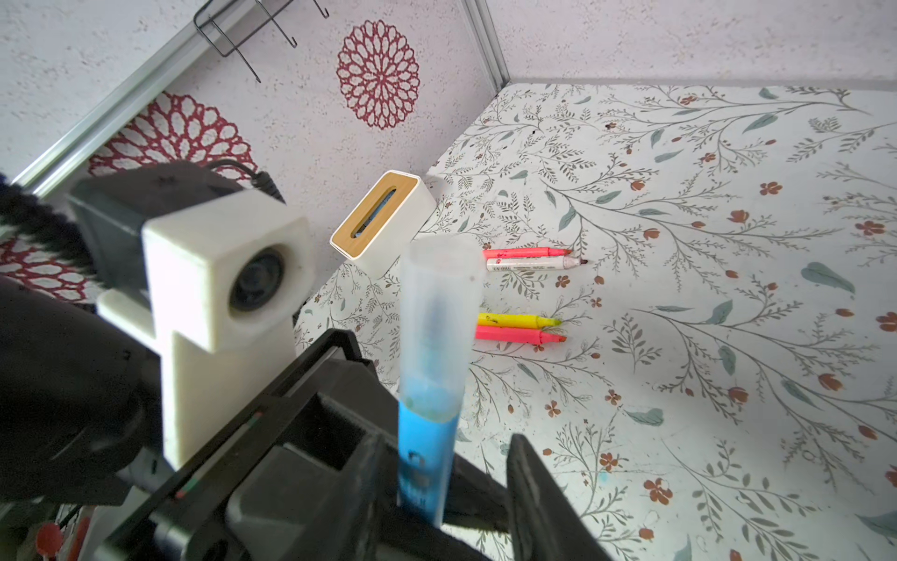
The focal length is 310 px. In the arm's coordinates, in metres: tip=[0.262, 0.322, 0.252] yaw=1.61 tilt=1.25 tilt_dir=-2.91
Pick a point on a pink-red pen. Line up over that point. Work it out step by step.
Pink-red pen: pixel (526, 252)
Spot straight below the gripper: (473, 467)
Offset right in the image ≈ 0.005 m
Offset up in the image ≈ 0.259 m
Image right, in the arm's axes = (cos(yaw), sin(yaw)) = (cos(1.61), sin(1.61)) = (-0.039, 0.999)
Image up, in the arm's axes = (-sin(yaw), cos(yaw)) = (-0.999, -0.039)
Move = offset right · image right + offset up · image up = 0.005 · (-0.039, 0.999) + 0.259 · (-0.999, -0.039) = (-0.259, -0.005) m
New position = tip + move = (0.262, 0.322) + (-0.259, -0.005) = (0.003, 0.317) m
Length of the move = √((-0.259)² + (-0.005)²) = 0.259 m
Lined up before the move (within 0.02 m)? 0.259 ≥ 0.02, so no
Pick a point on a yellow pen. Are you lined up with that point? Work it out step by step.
Yellow pen: pixel (517, 321)
Spot straight below the gripper: (473, 467)
Offset right in the image ≈ -0.022 m (measured parallel to the ground, though from here the point appears right of the landing spot)
Offset up in the image ≈ 0.174 m
Image right, in the arm's axes = (cos(yaw), sin(yaw)) = (cos(1.61), sin(1.61)) = (-0.039, 0.999)
Image up, in the arm's axes = (-sin(yaw), cos(yaw)) = (-0.999, -0.039)
Move = offset right · image right + offset up · image up = -0.022 · (-0.039, 0.999) + 0.174 · (-0.999, -0.039) = (-0.173, -0.029) m
New position = tip + move = (0.262, 0.322) + (-0.173, -0.029) = (0.089, 0.293) m
Length of the move = √((-0.173)² + (-0.029)²) = 0.175 m
Lined up (within 0.02 m)? 0.175 ≥ 0.02, so no
